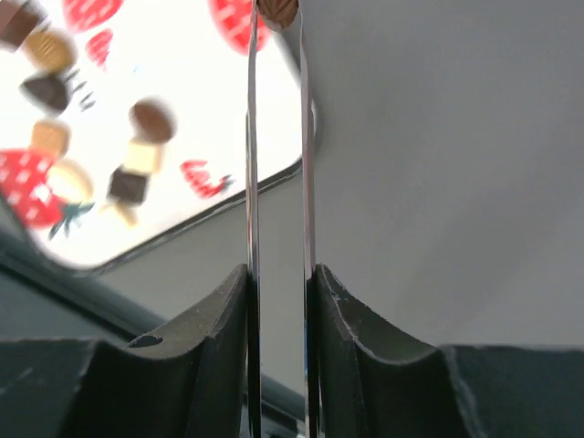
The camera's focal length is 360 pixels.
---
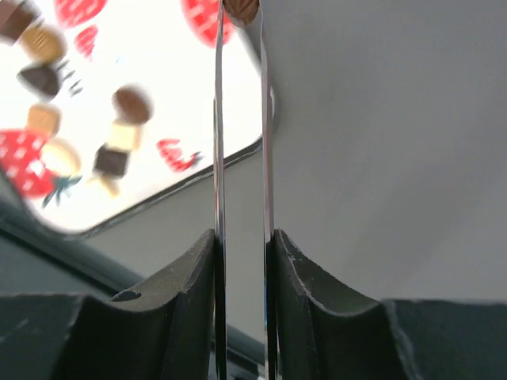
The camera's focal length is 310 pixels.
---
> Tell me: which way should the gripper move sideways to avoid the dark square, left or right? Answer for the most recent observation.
Right.
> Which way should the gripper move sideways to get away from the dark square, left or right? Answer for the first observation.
Right.
